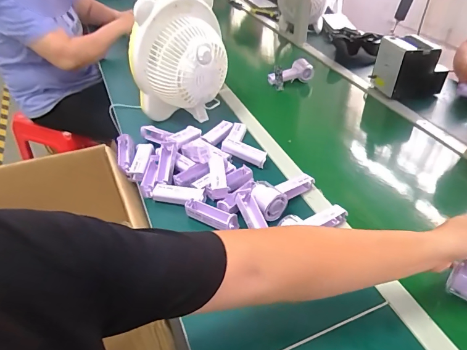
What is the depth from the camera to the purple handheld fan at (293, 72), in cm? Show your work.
Edges: (267, 75), (313, 70)
True size parallel to the image plane: about 15.2 cm
Apparent size = sqrt((313 - 267)^2 + (75 - 70)^2) = 46 px
Focal length: about 350 px
Distance from the camera = focal length * true size / apparent size = 350 * 15.2 / 46 = 115.7 cm
